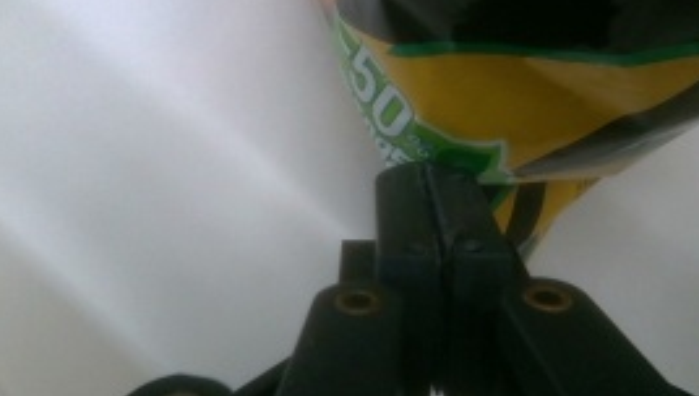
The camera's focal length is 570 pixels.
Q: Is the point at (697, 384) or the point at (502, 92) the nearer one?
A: The point at (502, 92)
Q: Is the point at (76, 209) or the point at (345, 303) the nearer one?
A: The point at (345, 303)
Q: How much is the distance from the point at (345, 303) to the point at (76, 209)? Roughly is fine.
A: 107 millimetres
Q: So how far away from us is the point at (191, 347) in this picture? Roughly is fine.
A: 146 millimetres
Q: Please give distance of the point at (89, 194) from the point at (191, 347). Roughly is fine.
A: 50 millimetres
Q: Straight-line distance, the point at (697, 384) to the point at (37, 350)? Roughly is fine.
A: 168 millimetres
